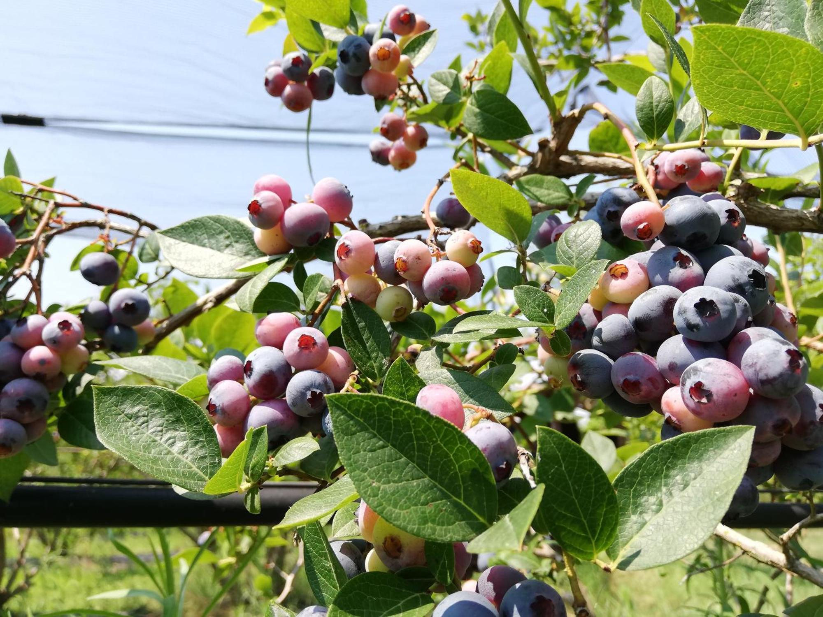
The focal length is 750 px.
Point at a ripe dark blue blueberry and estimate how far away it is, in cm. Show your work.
Position in the image: (705, 314)
Endpoints: (674, 313), (736, 315)
Span in pixels = √((736 − 674)² + (315 − 313)²) = 62 px
True span ≈ 1.5 cm
Distance from the camera = focal length × true span / span in pixels = 750 × 1.5 / 62 = 18.1 cm
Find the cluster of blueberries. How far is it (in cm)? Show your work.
Position in the image: (698, 335)
Endpoints: (599, 200), (806, 488)
Span in pixels = √((806 − 599)² + (488 − 200)²) = 355 px
True span ≈ 8.9 cm
Distance from the camera = focal length × true span / span in pixels = 750 × 8.9 / 355 = 18.8 cm
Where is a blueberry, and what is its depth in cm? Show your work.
Position in the image: (684, 355)
Endpoints: (657, 363), (721, 345)
Span in pixels = √((721 − 657)² + (363 − 345)²) = 66 px
True span ≈ 1.6 cm
Distance from the camera = focal length × true span / span in pixels = 750 × 1.6 / 66 = 18.2 cm
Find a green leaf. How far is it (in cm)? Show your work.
Position in the image: (413, 466)
Endpoints: (326, 397), (487, 525)
Span in pixels = √((487 − 326)² + (525 − 397)²) = 206 px
True span ≈ 3.9 cm
Distance from the camera = focal length × true span / span in pixels = 750 × 3.9 / 206 = 14.2 cm
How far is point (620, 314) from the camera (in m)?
0.199
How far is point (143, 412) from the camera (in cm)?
17.9
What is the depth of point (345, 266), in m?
0.213
